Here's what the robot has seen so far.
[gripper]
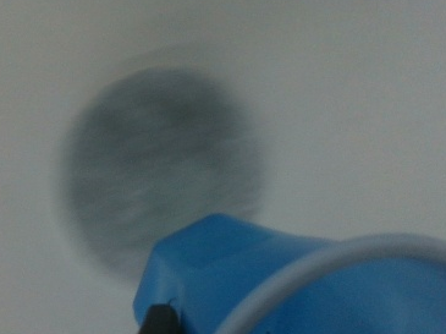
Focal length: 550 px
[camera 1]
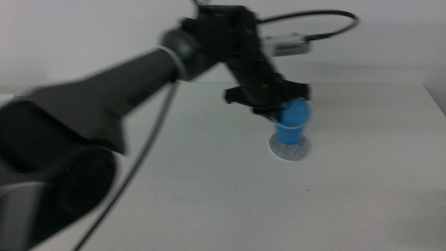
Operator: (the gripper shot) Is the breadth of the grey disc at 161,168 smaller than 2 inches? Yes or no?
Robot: no
